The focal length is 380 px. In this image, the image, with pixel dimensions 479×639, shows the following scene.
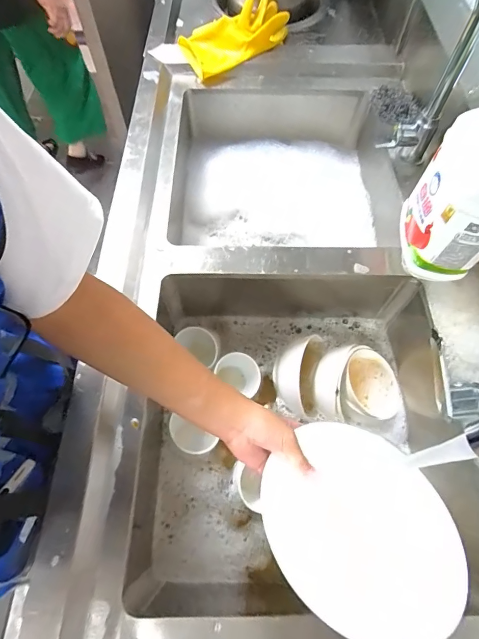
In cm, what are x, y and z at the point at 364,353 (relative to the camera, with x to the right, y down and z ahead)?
(22.1, 5.6, 67.9)

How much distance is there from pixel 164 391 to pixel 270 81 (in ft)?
2.236

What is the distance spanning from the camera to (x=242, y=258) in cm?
58.1

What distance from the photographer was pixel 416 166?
0.644 metres

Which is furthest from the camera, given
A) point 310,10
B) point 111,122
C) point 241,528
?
point 111,122

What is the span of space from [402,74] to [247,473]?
2.704 ft

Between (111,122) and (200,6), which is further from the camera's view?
(111,122)

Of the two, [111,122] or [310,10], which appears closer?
[310,10]

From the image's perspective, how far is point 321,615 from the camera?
33.4cm

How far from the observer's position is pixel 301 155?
81.9 cm

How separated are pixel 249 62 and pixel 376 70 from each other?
0.263 m

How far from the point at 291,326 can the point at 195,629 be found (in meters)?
0.447

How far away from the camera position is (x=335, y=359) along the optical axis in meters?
0.651

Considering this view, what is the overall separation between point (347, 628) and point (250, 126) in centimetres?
90.5

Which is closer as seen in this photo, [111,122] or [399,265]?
[399,265]

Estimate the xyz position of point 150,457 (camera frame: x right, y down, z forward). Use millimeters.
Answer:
(-137, 208, 615)

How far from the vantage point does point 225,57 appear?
2.371 feet

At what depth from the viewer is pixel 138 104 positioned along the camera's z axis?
0.687m

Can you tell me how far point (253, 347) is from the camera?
71.1 centimetres

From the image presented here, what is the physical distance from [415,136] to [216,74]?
421mm

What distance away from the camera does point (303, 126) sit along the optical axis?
0.833 meters

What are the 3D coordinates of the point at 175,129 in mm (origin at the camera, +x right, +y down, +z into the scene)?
(-118, -352, 663)

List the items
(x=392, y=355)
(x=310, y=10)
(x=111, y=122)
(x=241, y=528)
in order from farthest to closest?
(x=111, y=122), (x=310, y=10), (x=392, y=355), (x=241, y=528)
